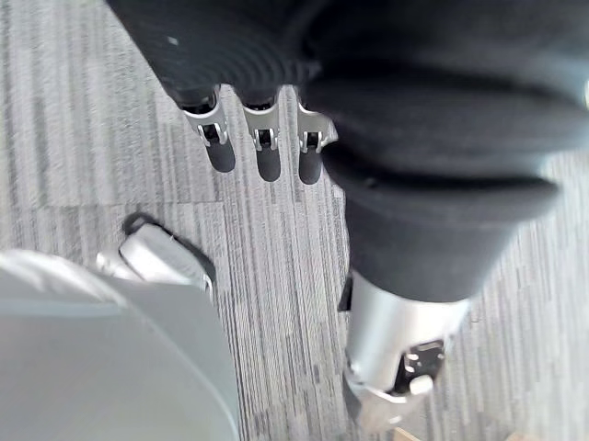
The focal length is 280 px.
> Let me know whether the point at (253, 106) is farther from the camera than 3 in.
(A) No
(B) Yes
B
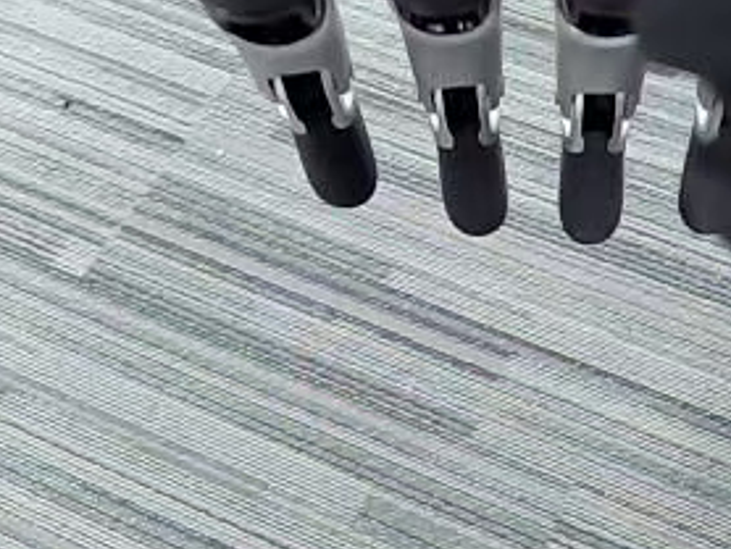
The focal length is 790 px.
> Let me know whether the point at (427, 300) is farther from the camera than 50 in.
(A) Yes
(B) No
B
